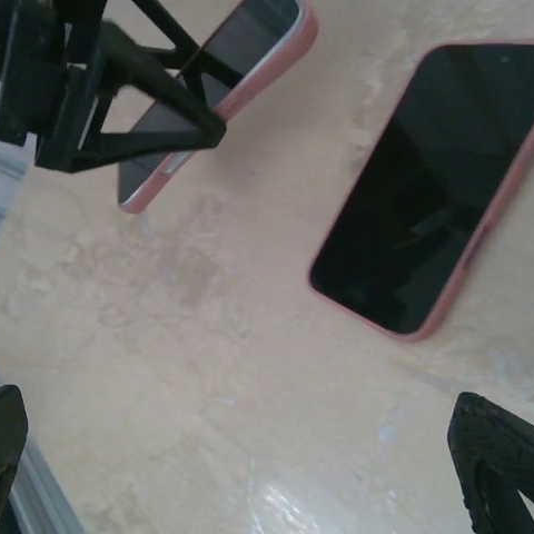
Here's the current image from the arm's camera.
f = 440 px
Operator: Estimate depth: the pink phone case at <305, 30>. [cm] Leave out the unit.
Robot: 19.5
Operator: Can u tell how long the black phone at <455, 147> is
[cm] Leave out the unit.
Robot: 14.7
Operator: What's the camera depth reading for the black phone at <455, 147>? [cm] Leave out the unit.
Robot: 20.9
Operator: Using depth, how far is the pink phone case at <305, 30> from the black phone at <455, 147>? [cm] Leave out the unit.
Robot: 9.0
